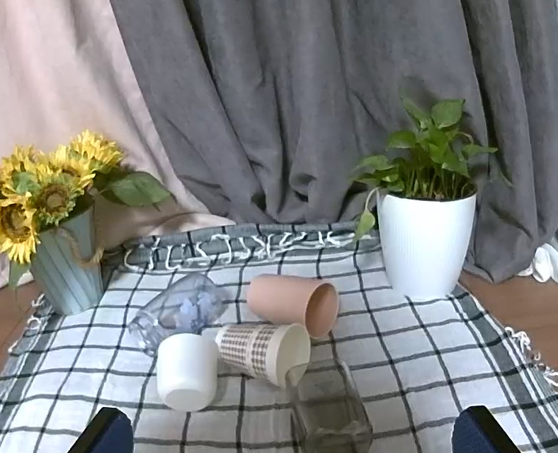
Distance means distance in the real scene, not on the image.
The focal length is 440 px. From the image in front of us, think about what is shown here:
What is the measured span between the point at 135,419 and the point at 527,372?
0.446 m

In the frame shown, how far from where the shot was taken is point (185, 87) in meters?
0.626

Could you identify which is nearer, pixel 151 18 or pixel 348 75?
pixel 151 18

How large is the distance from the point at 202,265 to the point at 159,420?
344mm

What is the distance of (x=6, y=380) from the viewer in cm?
49.5

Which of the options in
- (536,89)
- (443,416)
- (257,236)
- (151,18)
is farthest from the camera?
(257,236)

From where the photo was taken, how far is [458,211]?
520mm

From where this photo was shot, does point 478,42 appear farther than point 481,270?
No

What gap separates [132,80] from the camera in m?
0.701

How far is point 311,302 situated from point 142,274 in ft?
1.126

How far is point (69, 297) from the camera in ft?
2.070

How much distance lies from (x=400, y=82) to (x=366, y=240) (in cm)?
27.2

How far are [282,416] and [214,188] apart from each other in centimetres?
48.9

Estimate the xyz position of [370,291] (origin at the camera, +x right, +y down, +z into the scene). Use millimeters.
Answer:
(133, 93, 616)

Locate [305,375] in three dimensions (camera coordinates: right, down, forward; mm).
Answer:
(26, 143, 403)

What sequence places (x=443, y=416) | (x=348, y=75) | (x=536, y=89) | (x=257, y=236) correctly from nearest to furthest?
(x=443, y=416), (x=536, y=89), (x=348, y=75), (x=257, y=236)

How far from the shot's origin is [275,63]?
2.106ft

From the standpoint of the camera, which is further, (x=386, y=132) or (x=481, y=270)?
(x=386, y=132)

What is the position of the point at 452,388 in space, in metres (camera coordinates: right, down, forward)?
(0.188, 0.171, 0.420)

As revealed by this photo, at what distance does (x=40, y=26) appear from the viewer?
0.582 meters

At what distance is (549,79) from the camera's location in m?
0.485

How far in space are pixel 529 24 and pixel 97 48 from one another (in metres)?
0.646

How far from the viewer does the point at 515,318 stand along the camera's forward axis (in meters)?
0.523
